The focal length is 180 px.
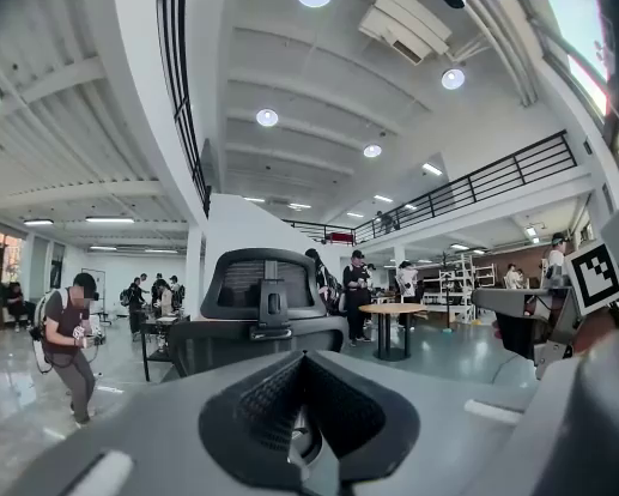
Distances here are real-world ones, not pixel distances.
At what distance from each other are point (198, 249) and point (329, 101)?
15.568 feet

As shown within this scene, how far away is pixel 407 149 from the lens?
4.955m

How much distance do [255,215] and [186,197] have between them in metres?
2.254

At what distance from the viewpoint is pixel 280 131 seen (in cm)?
506.5

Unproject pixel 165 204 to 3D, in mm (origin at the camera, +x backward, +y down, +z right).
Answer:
(-2638, -814, -2509)

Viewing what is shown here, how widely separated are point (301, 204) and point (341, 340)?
912.8 cm

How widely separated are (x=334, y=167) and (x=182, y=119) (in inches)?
228.60

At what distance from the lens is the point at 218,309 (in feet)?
1.267

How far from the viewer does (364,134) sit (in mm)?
5230

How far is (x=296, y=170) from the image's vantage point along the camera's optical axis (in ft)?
22.649

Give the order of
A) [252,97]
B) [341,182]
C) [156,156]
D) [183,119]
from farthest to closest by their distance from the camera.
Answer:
[341,182] → [252,97] → [183,119] → [156,156]

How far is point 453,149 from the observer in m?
3.708

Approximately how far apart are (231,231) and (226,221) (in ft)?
0.990

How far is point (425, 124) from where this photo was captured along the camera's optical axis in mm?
4201

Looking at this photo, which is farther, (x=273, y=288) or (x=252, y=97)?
(x=252, y=97)

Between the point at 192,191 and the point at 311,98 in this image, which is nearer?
the point at 192,191

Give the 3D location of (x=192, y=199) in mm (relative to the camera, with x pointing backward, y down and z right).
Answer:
(-2549, -806, -1864)

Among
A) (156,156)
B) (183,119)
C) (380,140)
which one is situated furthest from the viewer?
(380,140)

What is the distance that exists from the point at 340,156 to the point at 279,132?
2356 millimetres

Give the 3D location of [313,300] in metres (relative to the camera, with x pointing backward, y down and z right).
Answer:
(-0.476, 0.142, 0.010)

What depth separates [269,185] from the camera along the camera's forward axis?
761.2cm

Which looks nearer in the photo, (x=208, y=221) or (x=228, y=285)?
(x=228, y=285)

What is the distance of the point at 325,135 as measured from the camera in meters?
5.334
